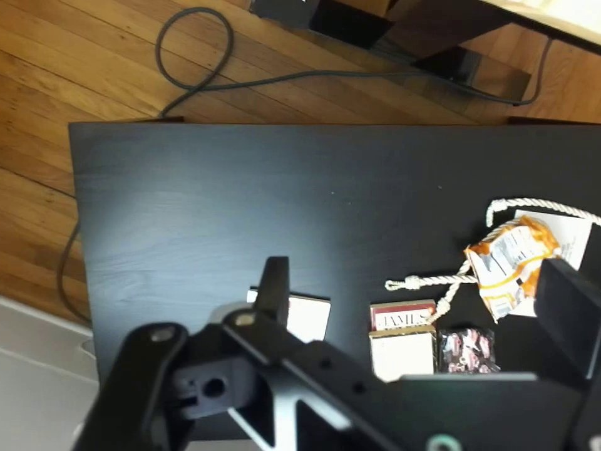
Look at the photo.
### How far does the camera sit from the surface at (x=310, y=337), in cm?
About 76.9 cm

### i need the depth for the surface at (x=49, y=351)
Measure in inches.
About 48.4 in

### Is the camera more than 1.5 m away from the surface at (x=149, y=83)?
No

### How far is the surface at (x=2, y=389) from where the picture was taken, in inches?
About 42.3 in

